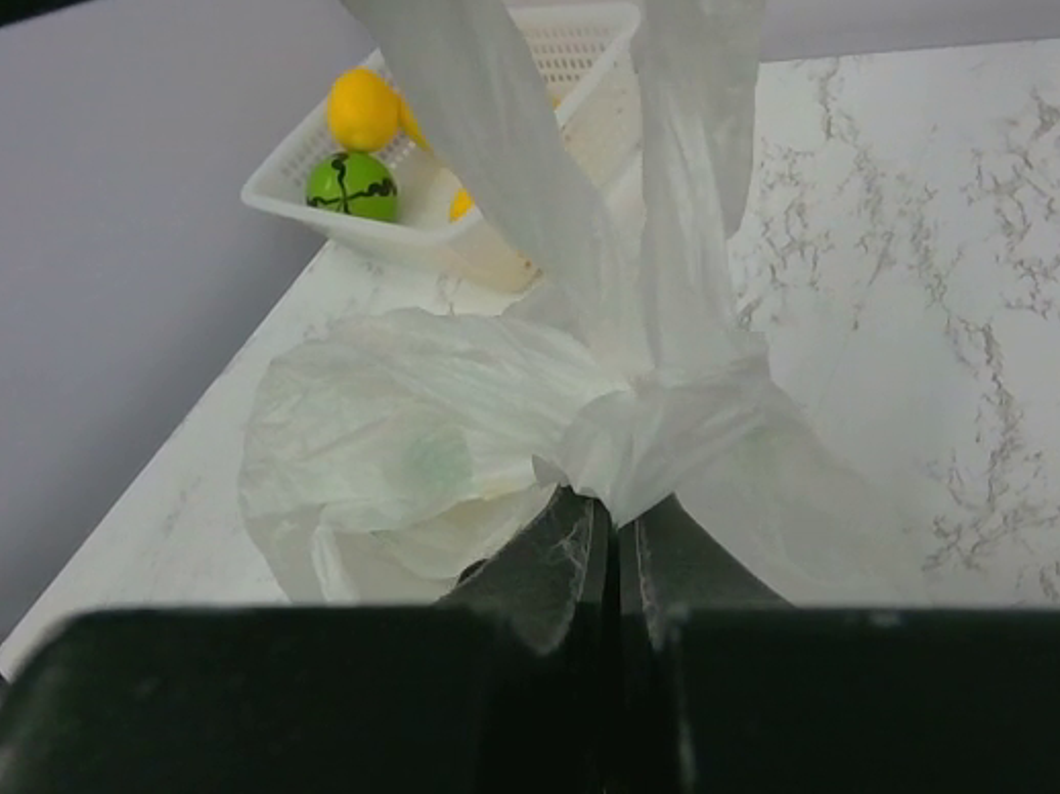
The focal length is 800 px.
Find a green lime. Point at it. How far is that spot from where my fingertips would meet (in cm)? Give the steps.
Where the fingertips would meet: at (616, 461), depth ≈ 14.9 cm
Green lime: at (350, 183), depth ≈ 72.2 cm
Ahead = object depth - fingertip depth = 72.2 - 14.9 = 57.3 cm
Right of the fingertips ≈ -24.8 cm
Down from the fingertips ≈ -17.2 cm
Distance = √(ahead² + right² + down²) = √(57.3² + (-24.8)² + (-17.2)²) = 64.8 cm
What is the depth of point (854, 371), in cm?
46.0
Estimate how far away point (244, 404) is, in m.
0.72
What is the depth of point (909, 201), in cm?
52.1
